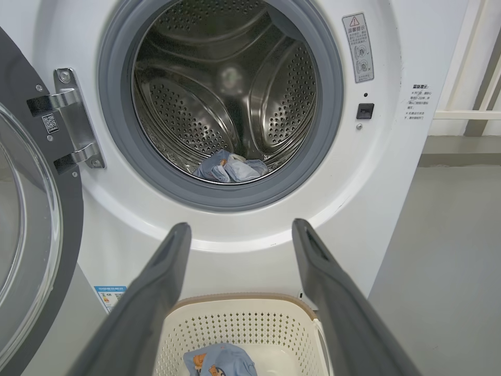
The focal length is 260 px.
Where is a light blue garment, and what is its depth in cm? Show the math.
Pixel: (227, 362)
Edges: (183, 359), (250, 359)
Span in the image = 250 - 183 = 67 px
True span ≈ 11.7 cm
Depth = focal length * true span / span in the image = 260 * 11.7 / 67 = 45.4 cm
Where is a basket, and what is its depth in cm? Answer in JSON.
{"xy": [266, 322], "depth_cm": 48.7}
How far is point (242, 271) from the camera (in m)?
0.478
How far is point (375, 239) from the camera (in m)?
0.451
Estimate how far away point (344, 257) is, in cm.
47.0
